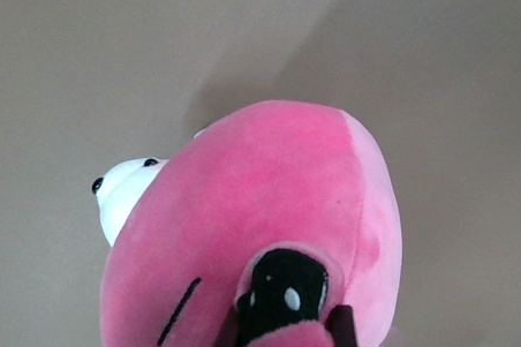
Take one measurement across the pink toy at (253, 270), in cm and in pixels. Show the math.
Physical span ≈ 12.3 cm
Edges: (103, 279), (400, 262)
Span in the image = √((400 - 103)² + (279 - 262)²) = 297 px
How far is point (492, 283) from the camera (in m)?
0.553
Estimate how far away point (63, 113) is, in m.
0.459
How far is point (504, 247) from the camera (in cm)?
53.6
